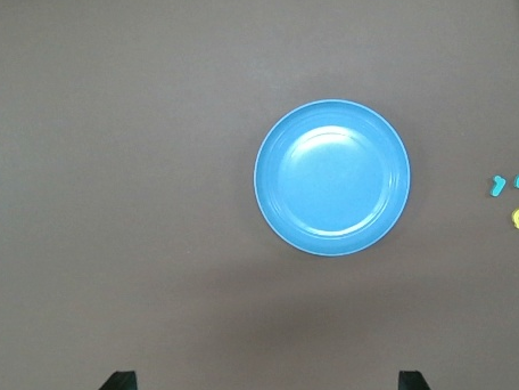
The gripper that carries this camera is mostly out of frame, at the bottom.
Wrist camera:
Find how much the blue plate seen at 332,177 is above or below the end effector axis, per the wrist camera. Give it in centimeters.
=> 7.3 centimetres up.
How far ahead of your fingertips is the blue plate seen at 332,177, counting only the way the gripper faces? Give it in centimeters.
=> 41.9 centimetres.
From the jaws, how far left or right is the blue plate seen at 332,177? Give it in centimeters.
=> 5.6 centimetres right.
